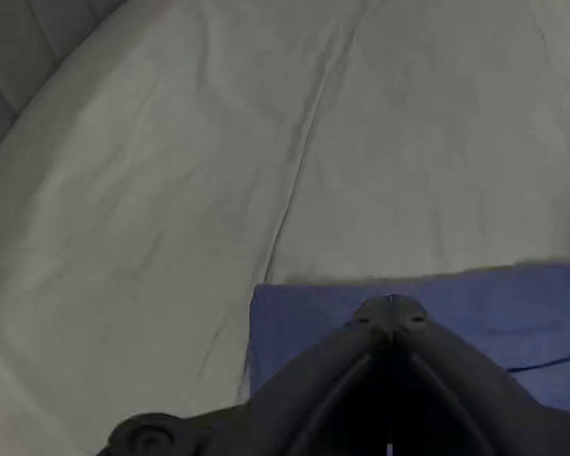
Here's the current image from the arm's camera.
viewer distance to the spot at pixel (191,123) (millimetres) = 383
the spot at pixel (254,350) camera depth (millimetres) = 243
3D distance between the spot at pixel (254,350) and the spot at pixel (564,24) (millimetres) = 627
